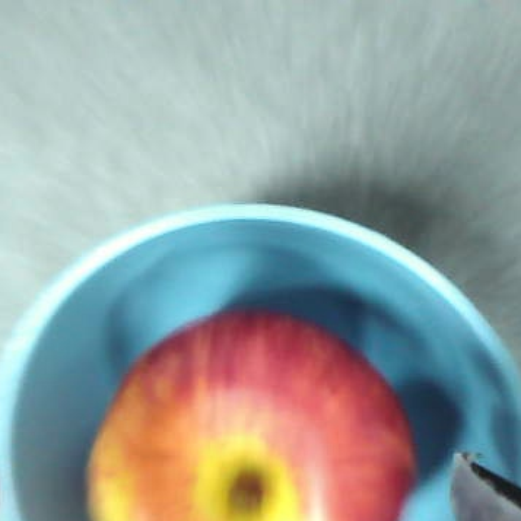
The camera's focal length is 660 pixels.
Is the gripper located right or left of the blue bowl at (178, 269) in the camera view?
Right
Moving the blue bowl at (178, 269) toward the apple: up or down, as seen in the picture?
Down
